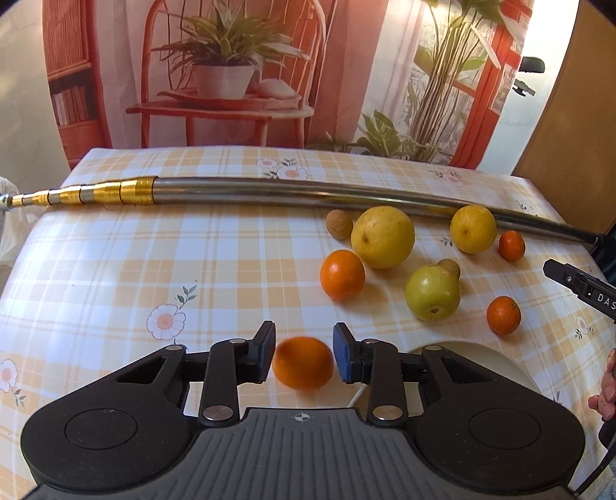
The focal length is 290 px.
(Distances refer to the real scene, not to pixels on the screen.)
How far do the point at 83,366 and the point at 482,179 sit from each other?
625 mm

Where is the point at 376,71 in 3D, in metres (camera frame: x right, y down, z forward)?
(0.168, -0.428, 0.537)

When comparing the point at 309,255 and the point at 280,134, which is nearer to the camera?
the point at 309,255

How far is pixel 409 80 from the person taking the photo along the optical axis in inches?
21.43

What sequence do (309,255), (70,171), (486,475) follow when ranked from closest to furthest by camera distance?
(486,475)
(309,255)
(70,171)

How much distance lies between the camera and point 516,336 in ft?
0.747

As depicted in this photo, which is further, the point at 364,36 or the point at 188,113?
the point at 188,113

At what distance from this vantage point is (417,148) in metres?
0.678

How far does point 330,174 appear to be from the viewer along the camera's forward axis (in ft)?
1.188

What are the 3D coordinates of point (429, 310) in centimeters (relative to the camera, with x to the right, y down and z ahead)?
(10.0, 4.0, 21.0)

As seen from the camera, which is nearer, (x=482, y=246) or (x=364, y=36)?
(x=482, y=246)

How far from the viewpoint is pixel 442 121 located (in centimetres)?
61.4

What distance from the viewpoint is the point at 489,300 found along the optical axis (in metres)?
0.255

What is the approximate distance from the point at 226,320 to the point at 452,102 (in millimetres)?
711

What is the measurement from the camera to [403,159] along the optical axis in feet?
2.295

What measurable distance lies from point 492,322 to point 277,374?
0.203 metres

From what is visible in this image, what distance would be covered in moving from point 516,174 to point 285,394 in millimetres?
737

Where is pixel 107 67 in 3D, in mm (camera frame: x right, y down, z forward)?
(-462, -459, 449)

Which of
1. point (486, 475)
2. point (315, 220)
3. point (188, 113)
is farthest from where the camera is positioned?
point (188, 113)

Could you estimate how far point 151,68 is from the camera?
0.486 meters

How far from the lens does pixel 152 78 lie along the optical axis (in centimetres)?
50.6

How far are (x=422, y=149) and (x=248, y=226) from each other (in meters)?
0.608

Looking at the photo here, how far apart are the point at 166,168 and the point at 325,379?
1.039ft
